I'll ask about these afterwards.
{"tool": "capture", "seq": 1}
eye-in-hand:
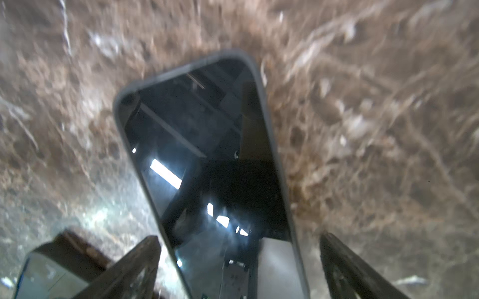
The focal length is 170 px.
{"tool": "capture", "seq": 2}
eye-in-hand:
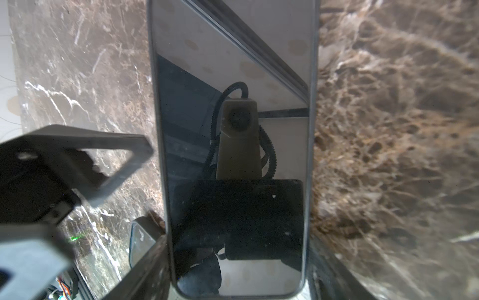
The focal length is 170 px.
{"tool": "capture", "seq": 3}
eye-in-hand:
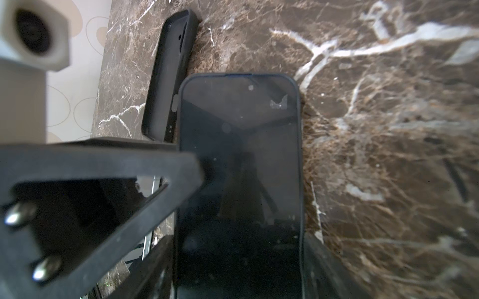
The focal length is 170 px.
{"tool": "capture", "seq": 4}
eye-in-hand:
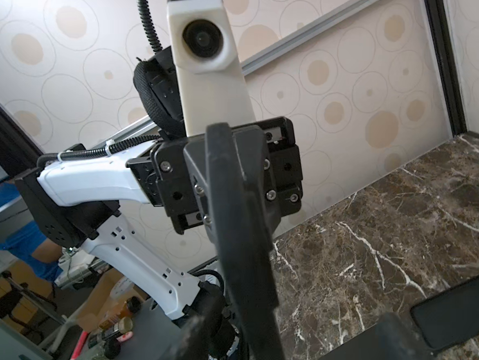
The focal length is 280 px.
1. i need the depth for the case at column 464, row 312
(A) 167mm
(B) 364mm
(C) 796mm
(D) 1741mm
B
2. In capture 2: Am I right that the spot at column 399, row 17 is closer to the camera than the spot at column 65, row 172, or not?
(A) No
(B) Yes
B
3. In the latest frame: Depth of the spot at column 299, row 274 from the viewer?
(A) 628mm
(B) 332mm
A
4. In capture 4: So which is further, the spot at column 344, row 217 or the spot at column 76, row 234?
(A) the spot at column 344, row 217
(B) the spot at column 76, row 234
A
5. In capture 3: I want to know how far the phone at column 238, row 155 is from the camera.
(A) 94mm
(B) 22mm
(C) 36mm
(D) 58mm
A
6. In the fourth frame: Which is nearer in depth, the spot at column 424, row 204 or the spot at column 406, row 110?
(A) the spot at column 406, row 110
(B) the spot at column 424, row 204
B
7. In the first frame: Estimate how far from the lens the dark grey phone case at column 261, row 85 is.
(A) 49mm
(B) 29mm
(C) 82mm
C
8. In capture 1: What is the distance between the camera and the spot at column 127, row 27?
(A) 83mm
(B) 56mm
A
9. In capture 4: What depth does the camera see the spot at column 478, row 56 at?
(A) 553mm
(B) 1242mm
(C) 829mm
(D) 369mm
A
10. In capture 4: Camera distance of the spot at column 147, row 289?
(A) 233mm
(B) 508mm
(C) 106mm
B
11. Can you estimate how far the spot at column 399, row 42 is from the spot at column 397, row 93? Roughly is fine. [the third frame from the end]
19mm
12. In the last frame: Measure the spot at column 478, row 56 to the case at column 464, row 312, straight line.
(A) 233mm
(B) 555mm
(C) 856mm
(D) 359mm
B
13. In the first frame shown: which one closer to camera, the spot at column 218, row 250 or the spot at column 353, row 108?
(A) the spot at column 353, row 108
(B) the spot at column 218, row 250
A
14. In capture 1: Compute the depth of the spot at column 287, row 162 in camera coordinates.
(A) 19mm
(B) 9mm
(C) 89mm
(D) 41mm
C
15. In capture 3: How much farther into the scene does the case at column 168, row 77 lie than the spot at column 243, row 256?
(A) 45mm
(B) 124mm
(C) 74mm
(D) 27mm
B
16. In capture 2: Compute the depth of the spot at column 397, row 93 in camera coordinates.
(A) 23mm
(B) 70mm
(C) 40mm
B
